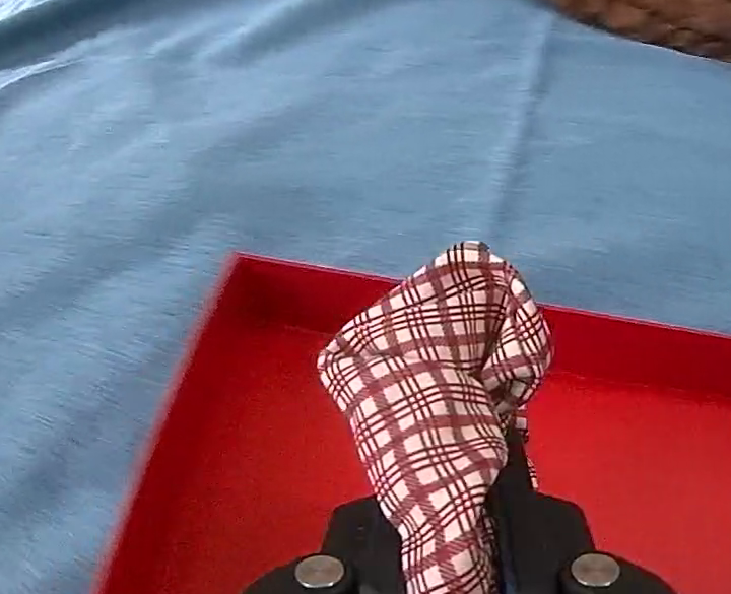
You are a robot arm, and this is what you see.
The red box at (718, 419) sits 0.205 m from the camera.
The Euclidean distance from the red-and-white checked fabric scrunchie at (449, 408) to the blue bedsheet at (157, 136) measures 0.276 m.
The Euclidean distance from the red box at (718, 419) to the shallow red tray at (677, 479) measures 0.033 m.
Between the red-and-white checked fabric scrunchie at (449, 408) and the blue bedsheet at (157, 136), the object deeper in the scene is the blue bedsheet.
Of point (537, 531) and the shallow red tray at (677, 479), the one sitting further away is the shallow red tray at (677, 479).
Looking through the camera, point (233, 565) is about 0.176 m away.
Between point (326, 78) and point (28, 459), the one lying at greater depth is point (326, 78).
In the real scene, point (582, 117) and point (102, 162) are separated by 0.269 m, point to point.
